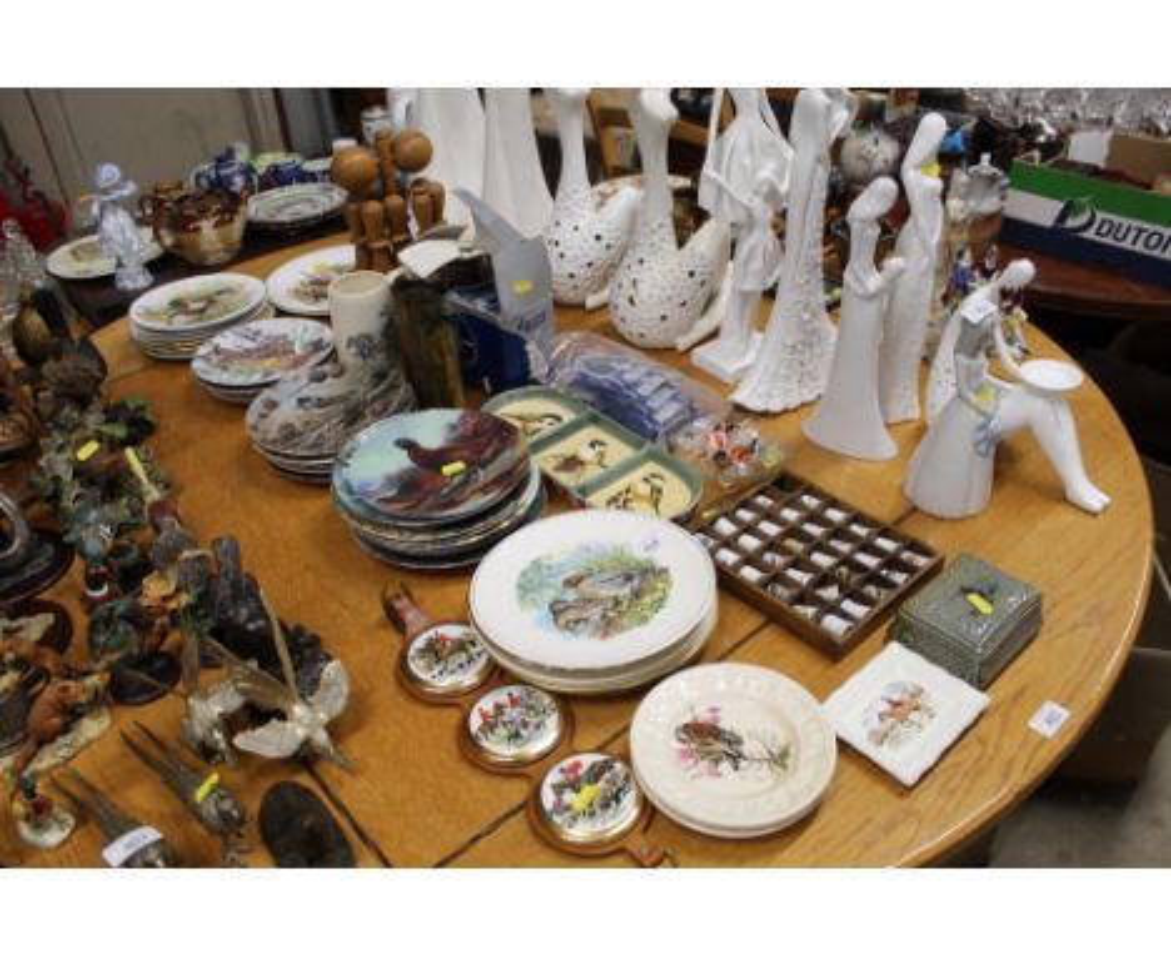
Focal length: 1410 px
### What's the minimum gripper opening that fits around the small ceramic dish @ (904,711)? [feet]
0.4 feet

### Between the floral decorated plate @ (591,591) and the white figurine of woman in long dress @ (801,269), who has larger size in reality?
the white figurine of woman in long dress

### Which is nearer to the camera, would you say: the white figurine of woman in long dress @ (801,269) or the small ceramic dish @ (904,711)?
the small ceramic dish

